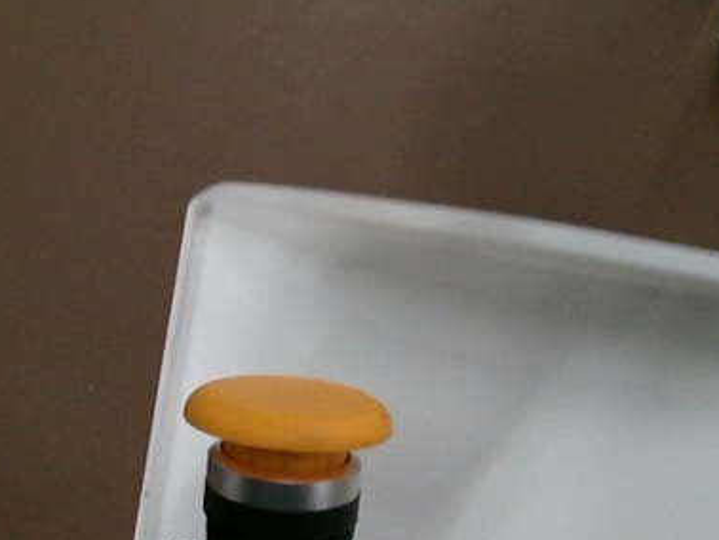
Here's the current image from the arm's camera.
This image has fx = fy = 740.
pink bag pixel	No pink bag visible.
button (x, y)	(286, 421)
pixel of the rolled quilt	Rolled quilt not found.
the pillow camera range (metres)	No pillow in view.
